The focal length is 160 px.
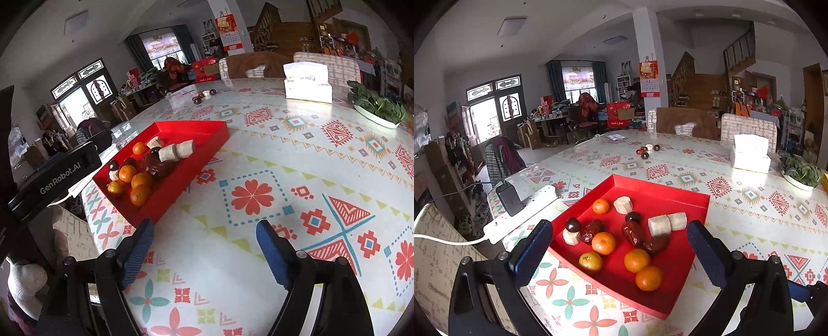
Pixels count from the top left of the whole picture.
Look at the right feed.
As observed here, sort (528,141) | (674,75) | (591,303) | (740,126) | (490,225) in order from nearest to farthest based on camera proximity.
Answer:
(591,303) < (490,225) < (740,126) < (674,75) < (528,141)

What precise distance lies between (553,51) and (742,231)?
5.45 metres

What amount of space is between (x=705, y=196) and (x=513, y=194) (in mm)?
397

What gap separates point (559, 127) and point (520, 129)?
4.541 ft

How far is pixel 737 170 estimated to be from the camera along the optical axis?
403 mm

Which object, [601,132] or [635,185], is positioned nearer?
[635,185]

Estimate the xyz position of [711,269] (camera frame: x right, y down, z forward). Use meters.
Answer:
(0.051, 0.053, 0.067)

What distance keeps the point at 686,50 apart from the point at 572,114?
13.097 ft

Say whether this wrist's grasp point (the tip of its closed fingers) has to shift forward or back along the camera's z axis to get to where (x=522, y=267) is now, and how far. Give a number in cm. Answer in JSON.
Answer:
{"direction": "back", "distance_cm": 7.2}

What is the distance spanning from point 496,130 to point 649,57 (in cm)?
452.7

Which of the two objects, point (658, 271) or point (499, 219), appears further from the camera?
point (499, 219)

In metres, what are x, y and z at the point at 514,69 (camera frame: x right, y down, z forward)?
(-3.431, -3.419, 3.434)

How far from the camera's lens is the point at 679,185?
0.38 m

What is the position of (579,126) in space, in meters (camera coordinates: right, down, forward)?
(-0.903, -1.086, 3.386)

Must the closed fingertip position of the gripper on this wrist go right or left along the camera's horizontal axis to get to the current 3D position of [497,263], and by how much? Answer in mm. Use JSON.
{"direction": "left", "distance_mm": 61}

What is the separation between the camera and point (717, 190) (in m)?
0.34

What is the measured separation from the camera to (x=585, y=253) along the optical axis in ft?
0.66

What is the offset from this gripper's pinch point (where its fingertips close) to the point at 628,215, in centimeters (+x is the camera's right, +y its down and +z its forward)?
(1.4, 3.9, 14.6)

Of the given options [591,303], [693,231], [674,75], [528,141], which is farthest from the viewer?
[528,141]

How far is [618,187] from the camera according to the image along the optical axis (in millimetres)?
396

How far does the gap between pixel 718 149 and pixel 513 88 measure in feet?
18.31

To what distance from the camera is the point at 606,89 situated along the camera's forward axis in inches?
242.61

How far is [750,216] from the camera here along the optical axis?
9.45 inches

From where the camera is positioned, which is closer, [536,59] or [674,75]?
[674,75]

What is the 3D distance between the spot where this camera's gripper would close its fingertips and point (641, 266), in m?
0.10

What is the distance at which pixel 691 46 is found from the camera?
3.35 m

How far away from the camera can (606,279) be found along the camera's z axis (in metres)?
0.19
